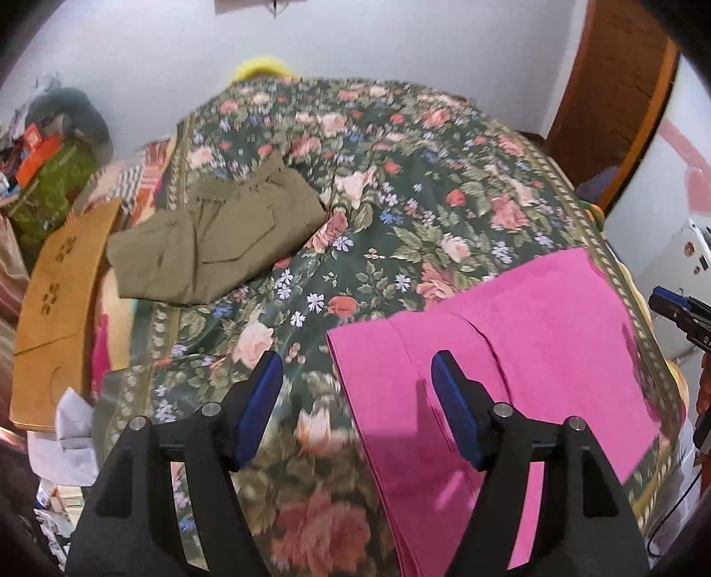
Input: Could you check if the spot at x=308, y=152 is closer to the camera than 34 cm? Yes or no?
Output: no
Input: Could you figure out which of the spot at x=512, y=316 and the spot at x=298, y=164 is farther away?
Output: spot at x=298, y=164
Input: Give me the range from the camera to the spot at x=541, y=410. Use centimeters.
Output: 16.0
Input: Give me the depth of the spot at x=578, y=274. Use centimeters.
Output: 24.2
